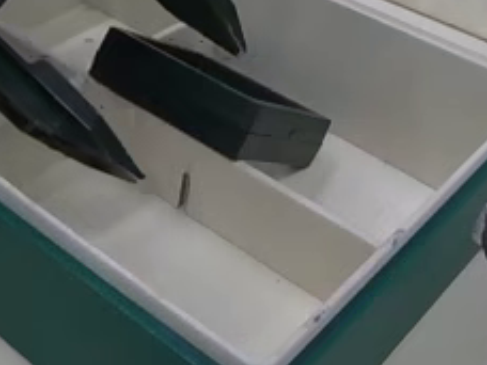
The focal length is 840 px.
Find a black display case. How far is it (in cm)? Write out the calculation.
Position in the image: (212, 99)
Endpoints: (101, 46), (313, 157)
Size in pixels = sqrt((313 - 101)^2 + (157 - 46)^2) = 239 px
True size ≈ 8.8 cm
Distance = focal length * true size / size in pixels = 840 * 8.8 / 239 = 30.9 cm
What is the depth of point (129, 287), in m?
0.20
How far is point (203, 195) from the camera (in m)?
0.29
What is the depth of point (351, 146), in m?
0.34
